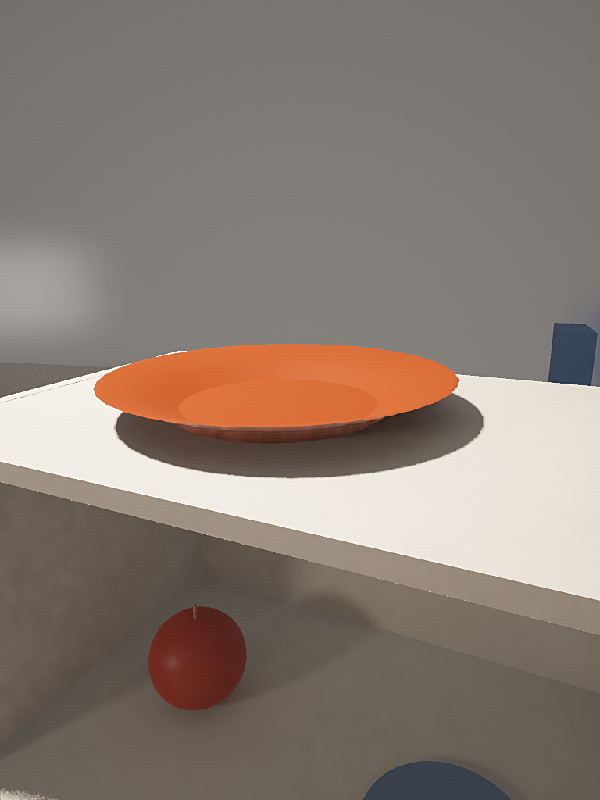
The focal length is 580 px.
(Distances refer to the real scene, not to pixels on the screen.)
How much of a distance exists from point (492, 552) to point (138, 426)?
0.19 m

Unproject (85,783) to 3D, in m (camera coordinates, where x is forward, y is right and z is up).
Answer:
(0.338, -0.125, -0.225)

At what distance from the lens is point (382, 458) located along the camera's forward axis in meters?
0.24

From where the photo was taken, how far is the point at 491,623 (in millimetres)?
425

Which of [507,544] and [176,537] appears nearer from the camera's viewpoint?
[507,544]

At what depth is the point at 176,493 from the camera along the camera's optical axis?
0.21 m

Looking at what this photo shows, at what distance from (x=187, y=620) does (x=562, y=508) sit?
0.28 metres

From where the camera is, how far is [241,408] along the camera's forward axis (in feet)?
1.00

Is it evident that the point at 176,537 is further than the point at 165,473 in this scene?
Yes

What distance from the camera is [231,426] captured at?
0.741ft

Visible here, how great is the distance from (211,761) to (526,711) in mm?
208

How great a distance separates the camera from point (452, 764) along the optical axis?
343mm

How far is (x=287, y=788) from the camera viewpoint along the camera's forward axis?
0.33 m

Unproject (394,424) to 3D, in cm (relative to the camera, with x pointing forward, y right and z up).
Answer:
(29.0, 4.8, -1.2)

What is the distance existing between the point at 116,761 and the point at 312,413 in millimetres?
251

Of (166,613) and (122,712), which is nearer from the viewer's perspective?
(122,712)

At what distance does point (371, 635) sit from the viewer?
18.20 inches
